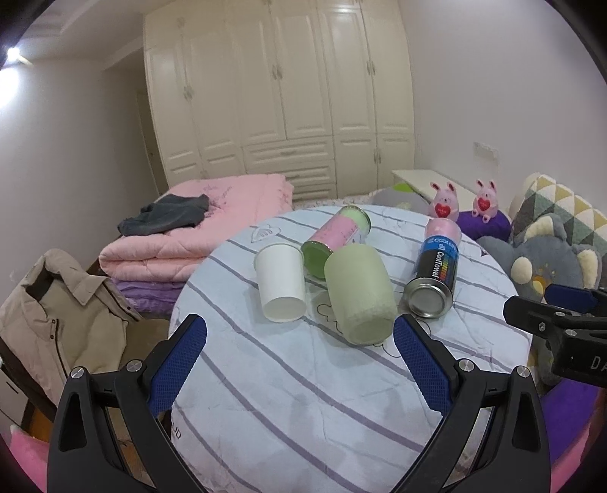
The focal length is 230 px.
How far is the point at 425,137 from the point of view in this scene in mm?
1604

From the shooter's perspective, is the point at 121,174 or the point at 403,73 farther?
the point at 121,174

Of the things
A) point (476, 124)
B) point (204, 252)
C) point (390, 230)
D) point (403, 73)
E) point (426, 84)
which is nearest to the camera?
point (390, 230)

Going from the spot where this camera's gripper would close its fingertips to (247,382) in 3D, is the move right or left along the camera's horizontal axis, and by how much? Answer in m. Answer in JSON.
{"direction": "left", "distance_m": 0.051}

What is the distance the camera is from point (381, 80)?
151.8 cm

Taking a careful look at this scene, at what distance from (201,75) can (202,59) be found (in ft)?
0.537

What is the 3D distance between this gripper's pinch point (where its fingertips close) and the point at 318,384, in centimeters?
12.2

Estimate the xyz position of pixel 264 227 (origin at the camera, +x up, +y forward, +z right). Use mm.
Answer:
(47, 498, -72)

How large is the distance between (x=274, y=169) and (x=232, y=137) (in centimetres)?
47.4

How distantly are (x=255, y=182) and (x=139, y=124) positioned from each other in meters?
2.866

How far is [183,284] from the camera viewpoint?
2.963 feet

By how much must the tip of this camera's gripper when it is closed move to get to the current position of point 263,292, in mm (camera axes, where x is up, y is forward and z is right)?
(-15, 139, -40)

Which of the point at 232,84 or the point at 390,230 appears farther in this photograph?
the point at 232,84

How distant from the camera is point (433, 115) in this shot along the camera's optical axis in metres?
1.396

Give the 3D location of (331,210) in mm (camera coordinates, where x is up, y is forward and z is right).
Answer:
(90, 533, 79)

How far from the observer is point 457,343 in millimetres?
206

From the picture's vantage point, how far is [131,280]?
90.5 centimetres

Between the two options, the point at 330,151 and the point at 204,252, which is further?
the point at 330,151

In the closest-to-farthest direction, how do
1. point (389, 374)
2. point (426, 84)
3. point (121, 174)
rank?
1. point (389, 374)
2. point (426, 84)
3. point (121, 174)

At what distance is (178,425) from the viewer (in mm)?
162

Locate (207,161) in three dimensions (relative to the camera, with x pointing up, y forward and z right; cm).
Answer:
(78.5, 188.2, -80.5)

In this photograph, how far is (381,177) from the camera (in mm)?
2007

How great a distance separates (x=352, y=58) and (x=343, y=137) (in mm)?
739

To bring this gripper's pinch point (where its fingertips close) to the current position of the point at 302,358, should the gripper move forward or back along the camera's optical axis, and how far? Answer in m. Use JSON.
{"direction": "forward", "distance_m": 0.099}

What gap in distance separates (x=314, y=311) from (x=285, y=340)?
0.057m

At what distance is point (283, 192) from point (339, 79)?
1160 mm

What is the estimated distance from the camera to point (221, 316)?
0.296 m
